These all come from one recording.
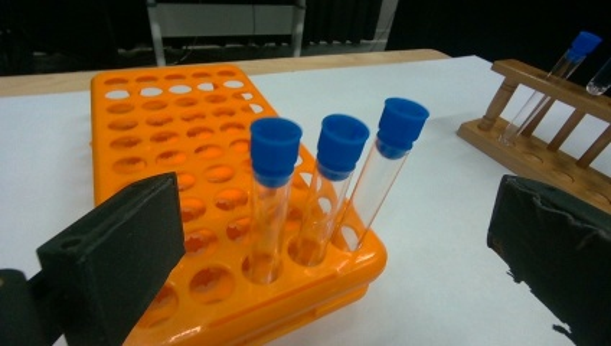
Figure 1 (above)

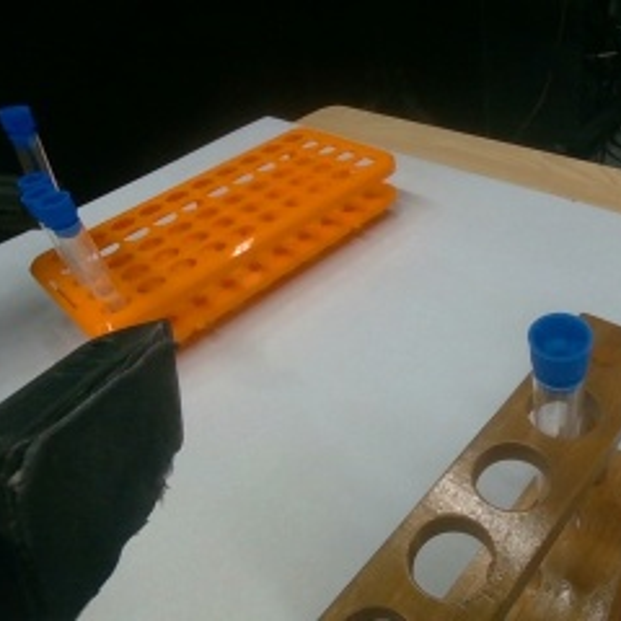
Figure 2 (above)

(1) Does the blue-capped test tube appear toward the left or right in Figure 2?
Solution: Right
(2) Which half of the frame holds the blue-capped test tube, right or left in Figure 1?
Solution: Right
